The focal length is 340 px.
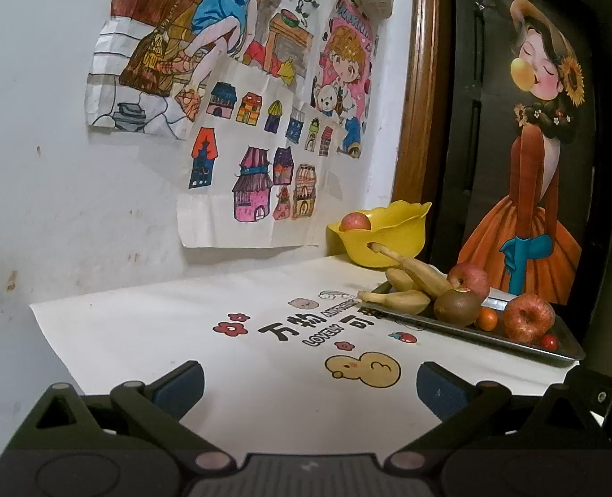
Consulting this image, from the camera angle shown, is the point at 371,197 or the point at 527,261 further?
the point at 527,261

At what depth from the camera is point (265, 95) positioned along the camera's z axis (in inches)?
18.02

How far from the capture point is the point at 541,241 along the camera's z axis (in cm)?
100.8

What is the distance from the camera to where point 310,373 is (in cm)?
24.1

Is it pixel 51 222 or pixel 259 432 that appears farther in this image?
pixel 51 222

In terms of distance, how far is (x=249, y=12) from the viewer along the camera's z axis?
389mm

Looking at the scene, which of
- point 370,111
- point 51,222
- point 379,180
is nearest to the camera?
point 51,222

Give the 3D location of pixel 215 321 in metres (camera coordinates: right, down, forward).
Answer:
(-0.088, 0.069, 0.307)

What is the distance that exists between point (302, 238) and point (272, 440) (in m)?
0.484

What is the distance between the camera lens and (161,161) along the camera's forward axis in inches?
13.79

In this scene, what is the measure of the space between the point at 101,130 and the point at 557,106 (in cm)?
141.1

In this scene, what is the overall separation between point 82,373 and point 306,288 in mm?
330

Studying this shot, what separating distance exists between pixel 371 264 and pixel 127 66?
21.56 inches

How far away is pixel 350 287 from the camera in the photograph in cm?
51.4

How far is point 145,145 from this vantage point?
0.326 m

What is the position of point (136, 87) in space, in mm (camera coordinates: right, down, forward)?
(-179, -177, 292)

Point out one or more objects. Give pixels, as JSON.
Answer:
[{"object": "yellow bowl", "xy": [391, 237]}]

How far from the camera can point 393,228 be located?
1.963ft
